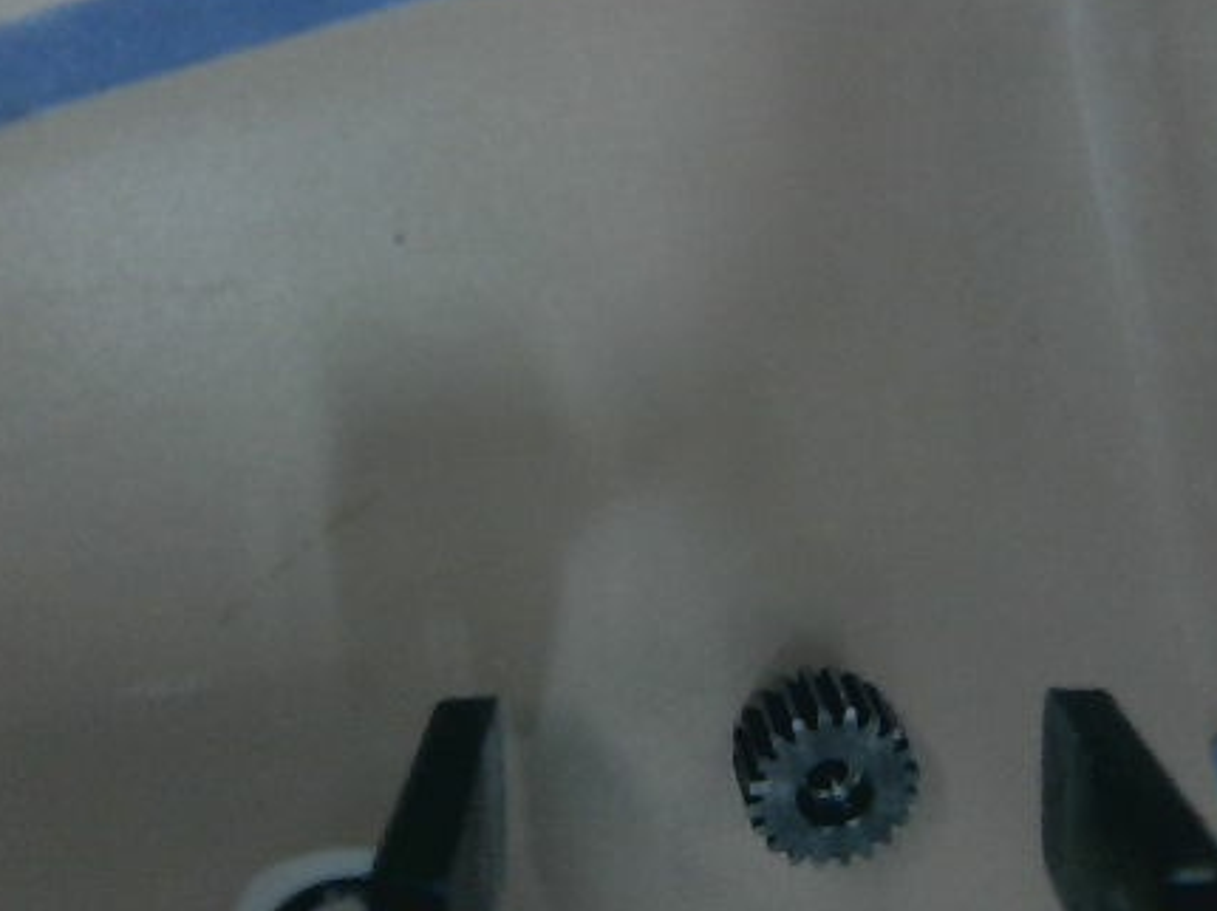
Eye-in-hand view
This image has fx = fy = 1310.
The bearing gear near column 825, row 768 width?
2.1 cm.
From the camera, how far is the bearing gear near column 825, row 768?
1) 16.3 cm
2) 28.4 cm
1)
